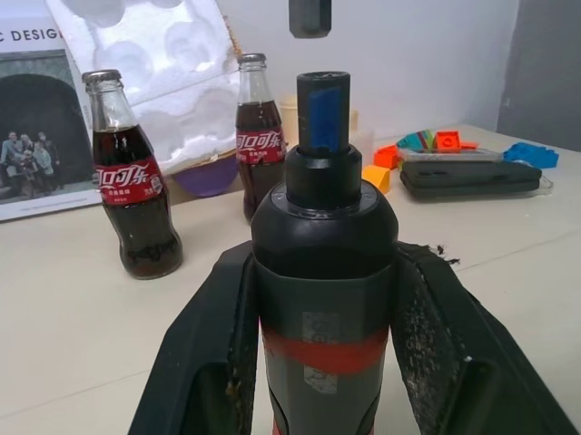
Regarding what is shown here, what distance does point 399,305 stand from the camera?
0.084 m

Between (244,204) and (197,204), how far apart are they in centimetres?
9.7

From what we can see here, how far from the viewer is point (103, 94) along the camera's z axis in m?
0.278

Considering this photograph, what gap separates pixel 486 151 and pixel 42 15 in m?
0.588

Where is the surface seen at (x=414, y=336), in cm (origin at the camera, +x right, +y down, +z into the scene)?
(2.6, 2.5, 7.5)

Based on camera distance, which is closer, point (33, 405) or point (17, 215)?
point (33, 405)

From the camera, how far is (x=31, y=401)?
0.216m

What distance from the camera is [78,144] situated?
0.470 m

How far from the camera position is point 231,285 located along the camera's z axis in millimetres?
74

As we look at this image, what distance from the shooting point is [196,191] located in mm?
479

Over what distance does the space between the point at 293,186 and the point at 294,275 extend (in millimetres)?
19

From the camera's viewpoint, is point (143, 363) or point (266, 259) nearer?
point (266, 259)

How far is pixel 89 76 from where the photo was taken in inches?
10.53

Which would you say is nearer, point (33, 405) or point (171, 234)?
point (33, 405)

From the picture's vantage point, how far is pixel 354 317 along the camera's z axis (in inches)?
3.13

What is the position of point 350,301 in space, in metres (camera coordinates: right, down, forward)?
(0.013, 0.018, 0.077)

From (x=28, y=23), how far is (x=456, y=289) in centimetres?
55.3

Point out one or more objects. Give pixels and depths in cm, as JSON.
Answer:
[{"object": "electric screwdriver", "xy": [323, 300], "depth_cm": 7.7}]
